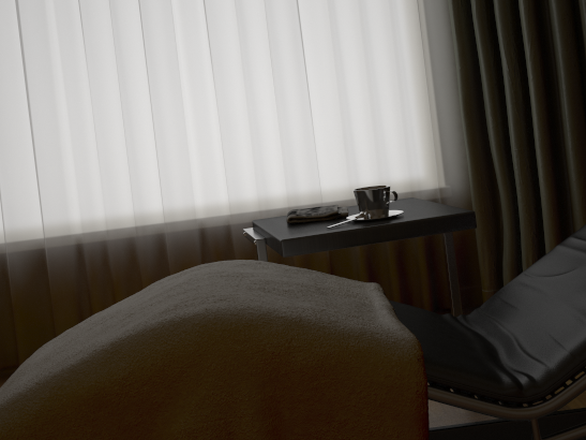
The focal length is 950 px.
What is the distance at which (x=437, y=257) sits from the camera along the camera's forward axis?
3.47 meters

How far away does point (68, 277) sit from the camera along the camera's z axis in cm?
339

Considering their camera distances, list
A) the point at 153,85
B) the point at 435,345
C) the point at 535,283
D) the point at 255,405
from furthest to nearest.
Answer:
the point at 153,85 → the point at 535,283 → the point at 435,345 → the point at 255,405

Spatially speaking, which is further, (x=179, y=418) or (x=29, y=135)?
(x=29, y=135)

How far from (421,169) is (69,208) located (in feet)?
4.18

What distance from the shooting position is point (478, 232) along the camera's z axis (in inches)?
132

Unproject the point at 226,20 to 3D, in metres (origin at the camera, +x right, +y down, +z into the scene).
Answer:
(-0.24, -0.71, 3.33)

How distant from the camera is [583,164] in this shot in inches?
118

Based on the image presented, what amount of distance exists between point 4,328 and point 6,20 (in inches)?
43.3

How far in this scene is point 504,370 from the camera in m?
1.69

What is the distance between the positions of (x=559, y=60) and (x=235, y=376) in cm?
186

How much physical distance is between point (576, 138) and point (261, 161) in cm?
108

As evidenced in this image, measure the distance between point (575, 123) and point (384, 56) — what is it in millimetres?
746

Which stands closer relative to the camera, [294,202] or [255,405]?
[255,405]

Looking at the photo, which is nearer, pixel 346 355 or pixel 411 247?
pixel 346 355

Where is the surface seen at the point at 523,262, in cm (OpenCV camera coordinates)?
(77, 14, 320)

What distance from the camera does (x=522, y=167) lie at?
3.13m

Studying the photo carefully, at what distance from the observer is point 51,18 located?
334 cm

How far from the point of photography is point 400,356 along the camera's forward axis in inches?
62.5

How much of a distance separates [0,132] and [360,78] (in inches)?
50.9

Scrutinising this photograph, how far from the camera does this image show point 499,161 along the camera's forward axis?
322cm

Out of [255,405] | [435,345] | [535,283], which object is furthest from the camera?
[535,283]

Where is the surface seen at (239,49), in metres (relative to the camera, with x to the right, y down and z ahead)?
(-0.19, -0.61, 3.34)
